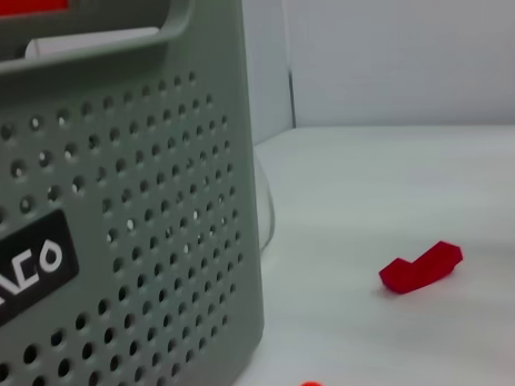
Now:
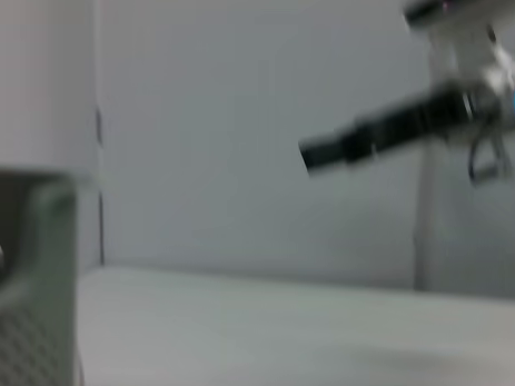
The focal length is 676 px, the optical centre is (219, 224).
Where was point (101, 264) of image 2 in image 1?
[293, 127]
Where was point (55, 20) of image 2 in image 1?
out of view
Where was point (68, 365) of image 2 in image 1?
[246, 152]
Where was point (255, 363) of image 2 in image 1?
[465, 201]
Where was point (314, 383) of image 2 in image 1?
out of view
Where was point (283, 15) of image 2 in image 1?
out of view
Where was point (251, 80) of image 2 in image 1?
out of view
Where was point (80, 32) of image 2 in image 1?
out of view
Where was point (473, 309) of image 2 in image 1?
out of view
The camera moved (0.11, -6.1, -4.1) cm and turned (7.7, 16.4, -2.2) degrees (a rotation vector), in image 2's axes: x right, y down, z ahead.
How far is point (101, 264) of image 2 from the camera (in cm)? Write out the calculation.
In image 1: (293, 127)
Lens distortion: small
Without the rotation = (293, 127) rotated by (-7.7, -16.4, 2.2) degrees = (100, 218)
Parallax in y = 218 − 264 = -46 px
Pixels from centre = 218 − 224 = -6 px
Depth = (focal length × move down − pixels from centre × move ahead) ÷ parallax = (676 × (-6.1) − (-6) × (-4.1)) ÷ (-46) = (-4123.6 − 24.6) ÷ (-46) = -4148.2 ÷ (-46) = 90.2 cm
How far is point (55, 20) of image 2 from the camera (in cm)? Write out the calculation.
In image 1: out of view, so can't triangulate
Estimated depth ≈ 75.1 cm
